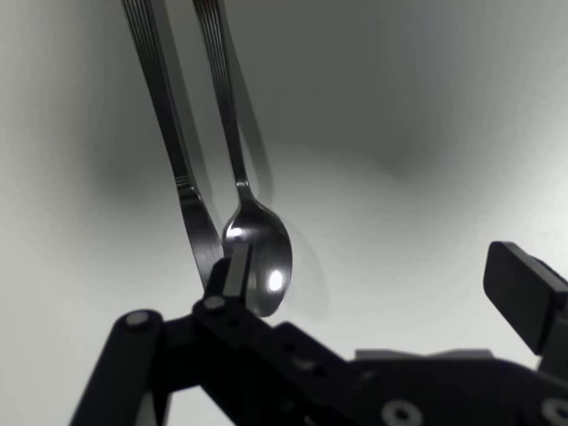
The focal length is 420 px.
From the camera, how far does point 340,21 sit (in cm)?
21.3

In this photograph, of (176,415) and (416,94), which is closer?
(416,94)

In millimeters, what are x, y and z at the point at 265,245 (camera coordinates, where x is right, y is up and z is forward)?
(-10, -19, 241)

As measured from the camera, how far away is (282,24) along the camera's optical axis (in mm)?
219

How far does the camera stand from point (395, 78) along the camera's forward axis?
216mm

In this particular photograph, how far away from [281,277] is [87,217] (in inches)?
5.18

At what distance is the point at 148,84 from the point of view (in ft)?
0.774

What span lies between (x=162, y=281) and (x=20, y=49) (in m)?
0.161

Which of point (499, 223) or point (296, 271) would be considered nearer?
point (499, 223)

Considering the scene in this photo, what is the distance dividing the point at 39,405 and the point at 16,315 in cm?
7.8

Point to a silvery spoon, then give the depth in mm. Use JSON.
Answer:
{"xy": [261, 227], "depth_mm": 242}

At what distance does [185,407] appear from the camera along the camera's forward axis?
0.300 meters

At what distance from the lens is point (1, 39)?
24.9 cm

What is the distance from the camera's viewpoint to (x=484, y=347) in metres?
0.248

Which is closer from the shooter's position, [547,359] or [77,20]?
[547,359]

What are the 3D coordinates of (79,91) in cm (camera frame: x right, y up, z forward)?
(-12.0, 7.1, 24.8)

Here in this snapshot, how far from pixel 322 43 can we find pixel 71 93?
0.150 meters

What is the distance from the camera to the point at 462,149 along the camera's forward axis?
0.219 metres
